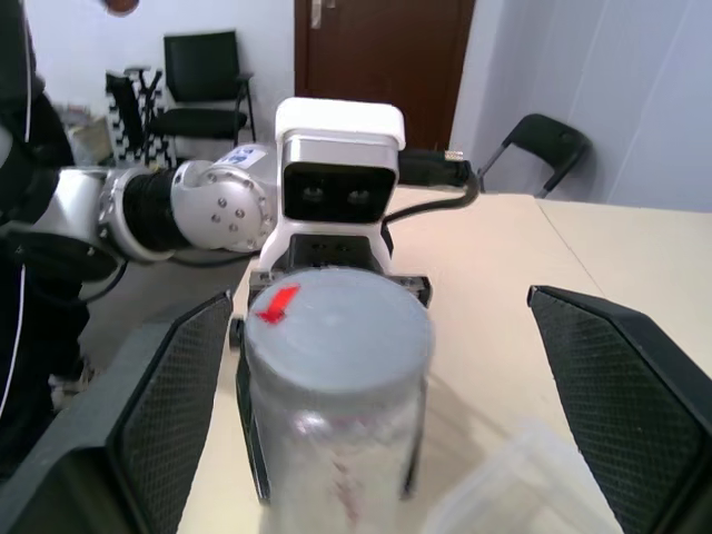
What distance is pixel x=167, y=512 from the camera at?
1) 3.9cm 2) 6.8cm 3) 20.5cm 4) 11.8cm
2
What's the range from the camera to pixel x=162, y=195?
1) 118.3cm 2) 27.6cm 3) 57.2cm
2
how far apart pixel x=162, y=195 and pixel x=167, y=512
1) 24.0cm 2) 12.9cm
1
